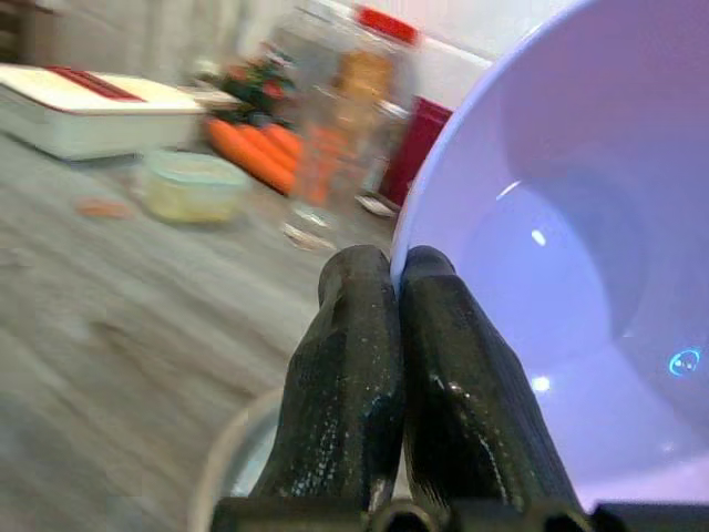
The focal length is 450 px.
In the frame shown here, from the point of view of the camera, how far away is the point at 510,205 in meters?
0.126

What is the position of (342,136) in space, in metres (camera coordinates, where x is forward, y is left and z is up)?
(0.393, 0.008, 0.108)

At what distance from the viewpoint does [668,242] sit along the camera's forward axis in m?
0.131

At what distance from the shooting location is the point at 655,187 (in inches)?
5.02

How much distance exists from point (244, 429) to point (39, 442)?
0.084 m

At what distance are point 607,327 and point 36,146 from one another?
48.4 centimetres

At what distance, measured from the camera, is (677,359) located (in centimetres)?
13.5

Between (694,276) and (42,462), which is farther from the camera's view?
(42,462)

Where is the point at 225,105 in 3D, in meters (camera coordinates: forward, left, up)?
(0.649, 0.184, 0.223)

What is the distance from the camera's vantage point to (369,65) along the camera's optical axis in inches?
26.39

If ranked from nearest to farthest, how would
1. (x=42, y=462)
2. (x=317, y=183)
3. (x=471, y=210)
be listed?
(x=471, y=210) → (x=42, y=462) → (x=317, y=183)

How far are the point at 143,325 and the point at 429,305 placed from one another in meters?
0.245

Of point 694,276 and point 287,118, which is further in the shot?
point 287,118

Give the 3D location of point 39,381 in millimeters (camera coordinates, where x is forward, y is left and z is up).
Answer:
(211, 148, -58)

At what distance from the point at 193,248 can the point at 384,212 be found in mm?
320

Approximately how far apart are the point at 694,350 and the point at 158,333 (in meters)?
0.257

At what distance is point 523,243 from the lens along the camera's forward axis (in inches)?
5.04

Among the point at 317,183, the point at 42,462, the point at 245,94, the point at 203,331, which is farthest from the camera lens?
the point at 245,94

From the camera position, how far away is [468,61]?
0.706 metres

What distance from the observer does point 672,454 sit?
0.441ft

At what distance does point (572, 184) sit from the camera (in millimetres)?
127

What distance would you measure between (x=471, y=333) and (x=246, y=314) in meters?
0.270

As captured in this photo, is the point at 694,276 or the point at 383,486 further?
the point at 694,276
